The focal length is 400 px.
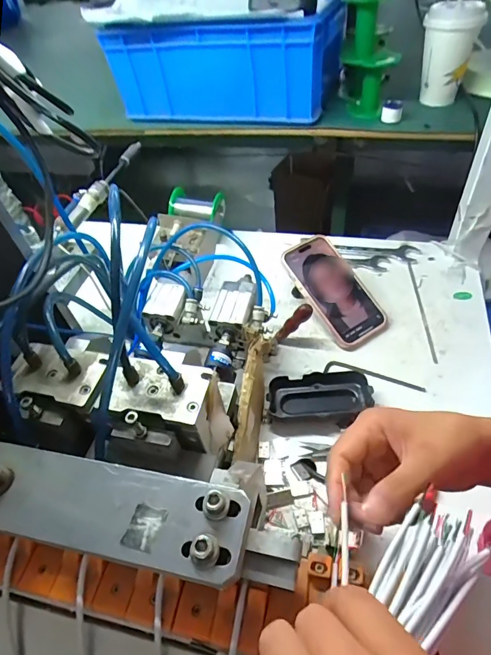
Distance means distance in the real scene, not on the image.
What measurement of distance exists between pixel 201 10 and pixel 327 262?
46.9cm

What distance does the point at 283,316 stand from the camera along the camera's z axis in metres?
0.556

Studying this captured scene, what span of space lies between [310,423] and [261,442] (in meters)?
0.057

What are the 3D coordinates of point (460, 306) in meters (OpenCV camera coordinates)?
(0.281, -0.027, 0.522)

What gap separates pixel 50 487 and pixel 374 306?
41.9 centimetres

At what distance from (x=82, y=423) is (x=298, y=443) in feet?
0.754

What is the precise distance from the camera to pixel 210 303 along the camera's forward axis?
0.592 metres

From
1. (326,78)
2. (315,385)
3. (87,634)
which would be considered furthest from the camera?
(326,78)

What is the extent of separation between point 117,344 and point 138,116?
21.35 inches

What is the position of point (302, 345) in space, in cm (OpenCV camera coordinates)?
(7.2, 2.4, 51.3)

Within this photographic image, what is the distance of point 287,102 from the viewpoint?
23.38 inches

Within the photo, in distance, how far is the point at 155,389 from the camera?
0.267 meters

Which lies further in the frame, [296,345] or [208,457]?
[296,345]

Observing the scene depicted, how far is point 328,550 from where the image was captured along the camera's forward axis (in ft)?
0.790

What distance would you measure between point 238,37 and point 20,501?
0.579 metres

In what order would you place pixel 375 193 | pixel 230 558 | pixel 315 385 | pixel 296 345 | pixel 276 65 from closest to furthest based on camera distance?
pixel 230 558, pixel 315 385, pixel 296 345, pixel 276 65, pixel 375 193

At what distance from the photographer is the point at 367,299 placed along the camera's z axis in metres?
0.516

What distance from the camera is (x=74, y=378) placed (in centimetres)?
28.1

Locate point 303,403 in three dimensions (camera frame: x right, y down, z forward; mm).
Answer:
(65, 86, 452)

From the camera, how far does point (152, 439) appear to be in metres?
0.254

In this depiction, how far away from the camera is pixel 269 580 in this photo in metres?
0.211

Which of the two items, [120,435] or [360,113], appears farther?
[360,113]

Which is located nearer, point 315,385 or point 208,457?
point 208,457
